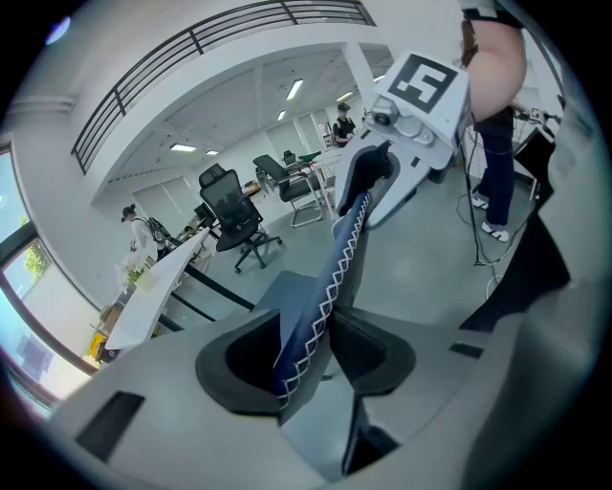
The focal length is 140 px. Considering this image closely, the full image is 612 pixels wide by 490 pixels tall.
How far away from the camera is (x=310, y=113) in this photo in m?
4.823

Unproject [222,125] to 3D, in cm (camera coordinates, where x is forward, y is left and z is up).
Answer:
(326.5, 241.0, 341.6)

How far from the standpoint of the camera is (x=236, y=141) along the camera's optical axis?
4.794 meters

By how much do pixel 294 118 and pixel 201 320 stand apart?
22.602 feet

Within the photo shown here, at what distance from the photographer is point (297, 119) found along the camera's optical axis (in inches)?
191.28

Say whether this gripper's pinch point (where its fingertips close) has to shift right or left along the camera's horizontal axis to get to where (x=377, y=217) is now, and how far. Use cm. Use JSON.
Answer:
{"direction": "right", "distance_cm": 7.1}

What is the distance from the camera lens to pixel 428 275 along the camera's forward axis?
0.819 meters

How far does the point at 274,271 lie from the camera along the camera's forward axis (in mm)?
1442

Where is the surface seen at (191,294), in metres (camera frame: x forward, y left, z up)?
(1.761, 1.666, -0.799)

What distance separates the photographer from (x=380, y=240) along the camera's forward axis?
124.8 cm

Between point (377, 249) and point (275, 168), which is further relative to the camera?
point (275, 168)

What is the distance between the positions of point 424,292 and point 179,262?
1.397 m

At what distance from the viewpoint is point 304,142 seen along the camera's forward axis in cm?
523.5

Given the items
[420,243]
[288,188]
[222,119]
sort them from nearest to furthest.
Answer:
[420,243]
[288,188]
[222,119]

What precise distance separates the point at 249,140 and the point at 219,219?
515.2 cm

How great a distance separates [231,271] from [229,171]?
4.070ft

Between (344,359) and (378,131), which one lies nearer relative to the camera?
(344,359)

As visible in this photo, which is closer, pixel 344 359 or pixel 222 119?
pixel 344 359

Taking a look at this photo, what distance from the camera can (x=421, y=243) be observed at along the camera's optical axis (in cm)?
102.4

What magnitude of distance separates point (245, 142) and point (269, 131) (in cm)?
104.5

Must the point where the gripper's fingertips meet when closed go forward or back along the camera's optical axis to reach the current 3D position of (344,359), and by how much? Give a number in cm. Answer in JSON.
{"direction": "back", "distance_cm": 3.6}

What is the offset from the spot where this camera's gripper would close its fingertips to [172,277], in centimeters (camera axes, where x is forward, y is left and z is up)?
(33.9, 53.0, -9.2)

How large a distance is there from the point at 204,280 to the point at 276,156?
19.192 ft

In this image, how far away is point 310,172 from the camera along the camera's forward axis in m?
1.820

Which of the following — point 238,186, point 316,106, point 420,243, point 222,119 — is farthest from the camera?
point 316,106

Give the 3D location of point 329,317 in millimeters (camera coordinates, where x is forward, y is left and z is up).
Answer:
(86, -17, -50)

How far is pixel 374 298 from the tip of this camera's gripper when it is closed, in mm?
973
